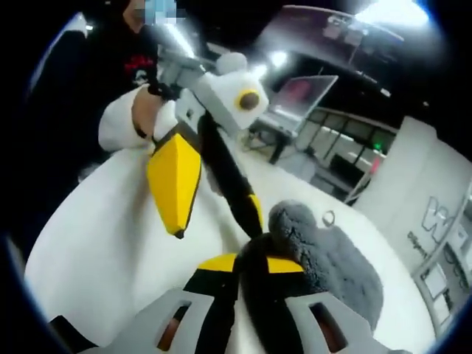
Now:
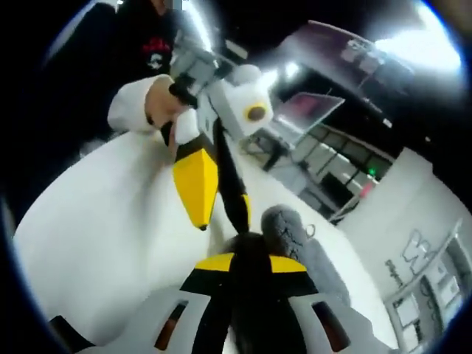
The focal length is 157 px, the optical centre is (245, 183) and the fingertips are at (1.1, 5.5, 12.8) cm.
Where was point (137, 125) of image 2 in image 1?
[130, 141]
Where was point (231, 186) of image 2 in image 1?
[234, 187]
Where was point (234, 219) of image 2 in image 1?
[243, 222]
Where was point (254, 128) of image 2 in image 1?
[250, 119]
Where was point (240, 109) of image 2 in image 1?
[229, 98]
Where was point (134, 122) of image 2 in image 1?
[126, 138]
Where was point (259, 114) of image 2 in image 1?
[252, 102]
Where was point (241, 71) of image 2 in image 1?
[225, 60]
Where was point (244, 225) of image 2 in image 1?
[256, 227]
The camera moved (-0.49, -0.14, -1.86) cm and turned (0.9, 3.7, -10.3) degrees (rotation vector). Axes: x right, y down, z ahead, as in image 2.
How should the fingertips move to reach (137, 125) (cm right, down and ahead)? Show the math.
Same point in image 1: (130, 141)
Lens distortion: too large to triangulate
Depth ≈ 18.7 cm
Right of the camera ≈ -16.7 cm
Down from the camera ≈ -9.0 cm
Offset = (right, down, depth) - fingertips = (-16.7, -9.0, 18.7) - (1.1, 5.5, 12.8) = (-17.8, -14.5, 5.9) cm
Between the fingers? no
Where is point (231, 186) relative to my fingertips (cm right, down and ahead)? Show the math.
Same point in image 1: (234, 187)
Lens distortion: small
With the camera's turn undone = (234, 187) rotated by (-0.9, -3.7, 10.3) degrees = (223, 187)
Parallax in x = 223 - 231 = -8 px, too small to triangulate
Depth ≈ 18.0 cm
Right of the camera = (x - centre x) × depth / focal length = (231 - 245) × 18.0 / 157 = -1.6 cm
Down from the camera = (y - centre y) × depth / focal length = (186 - 183) × 18.0 / 157 = 0.3 cm
Offset = (right, down, depth) - fingertips = (-1.6, 0.3, 18.0) - (1.1, 5.5, 12.8) = (-2.7, -5.2, 5.2) cm
Between the fingers? no
